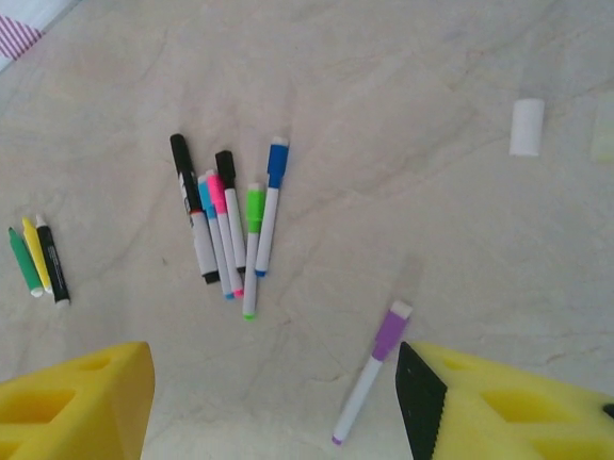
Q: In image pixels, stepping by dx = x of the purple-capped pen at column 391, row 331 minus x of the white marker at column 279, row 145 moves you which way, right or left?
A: Right
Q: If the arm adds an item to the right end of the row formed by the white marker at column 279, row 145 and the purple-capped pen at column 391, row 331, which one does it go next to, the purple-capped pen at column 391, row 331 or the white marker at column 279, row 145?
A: The purple-capped pen
